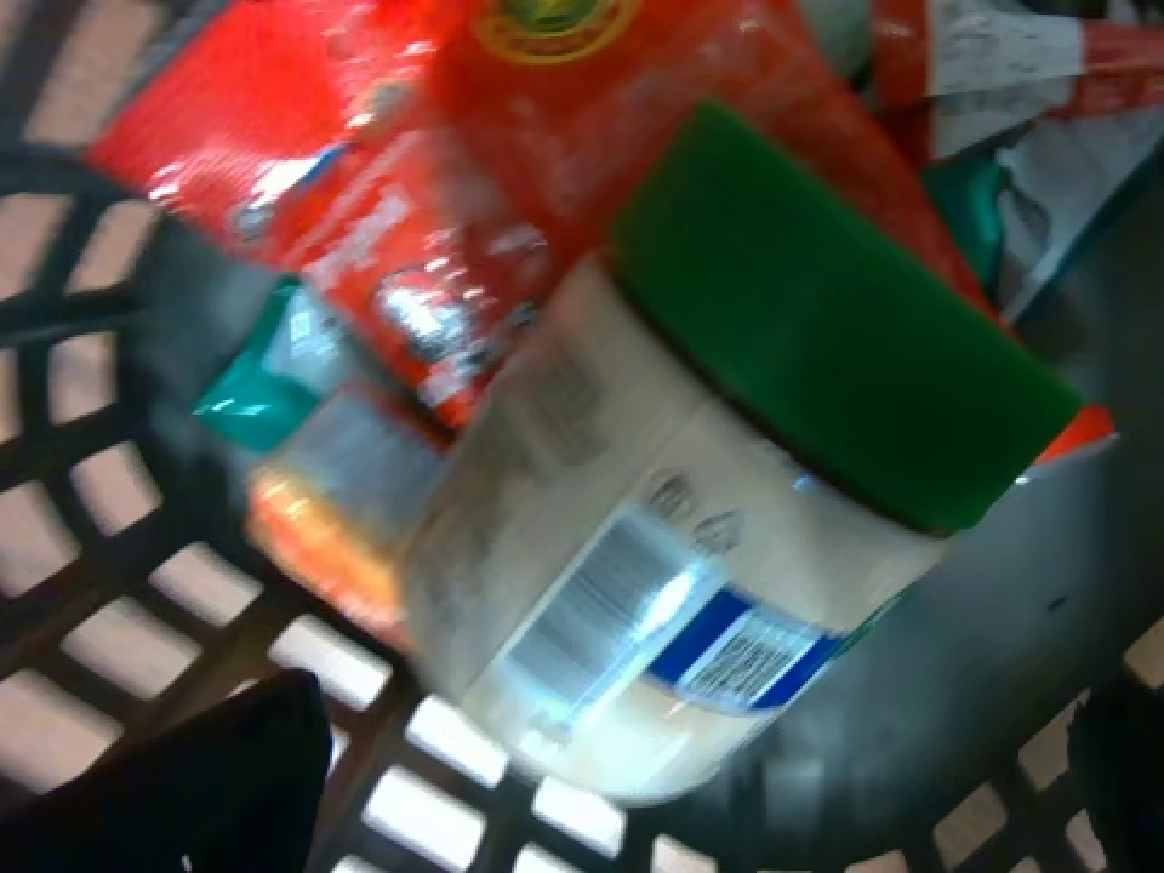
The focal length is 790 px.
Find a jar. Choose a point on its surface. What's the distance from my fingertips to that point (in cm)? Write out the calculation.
Where the fingertips would meet: pixel (685, 716), depth ≈ 9.5 cm
Jar: pixel (702, 495), depth ≈ 8.7 cm
Forward = object depth - fingertip depth = 8.7 - 9.5 = -0.8 cm
Right of the fingertips ≈ 0.2 cm
Down from the fingertips ≈ -2.7 cm
Straight-line distance = √(forward² + right² + down²) = √((-0.8)² + 0.2² + (-2.7)²) = 2.8 cm
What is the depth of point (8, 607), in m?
0.14
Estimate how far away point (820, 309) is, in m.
0.08
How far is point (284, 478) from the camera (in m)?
0.13
